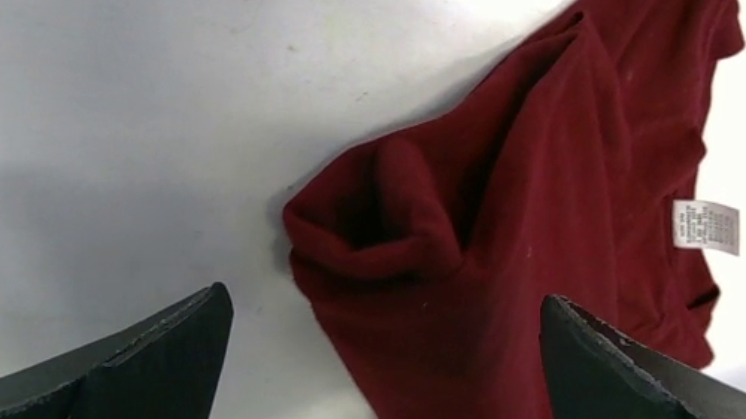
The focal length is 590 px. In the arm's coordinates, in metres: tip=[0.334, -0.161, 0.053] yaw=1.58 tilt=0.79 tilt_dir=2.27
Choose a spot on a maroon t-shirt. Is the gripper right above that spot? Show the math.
Maroon t-shirt: at (528, 321)
Going straight down, the gripper lands at: (376, 299)
Offset right in the image ≈ 0.056 m
Offset up in the image ≈ -0.025 m
Image right, in the arm's axes = (cos(yaw), sin(yaw)) = (cos(1.58), sin(1.58)) = (-0.009, 1.000)
Image up, in the arm's axes = (-sin(yaw), cos(yaw)) = (-1.000, -0.009)
Move = offset right * image right + offset up * image up = 0.056 * (-0.009, 1.000) + (-0.025) * (-1.000, -0.009) = (0.024, 0.056) m
Goal = tip + move = (0.334, -0.161) + (0.024, 0.056) = (0.358, -0.105) m
Length of the move = sqrt(0.024^2 + 0.056^2) = 0.061 m
Lined up (within 0.02 m)? 0.061 >= 0.02, so no
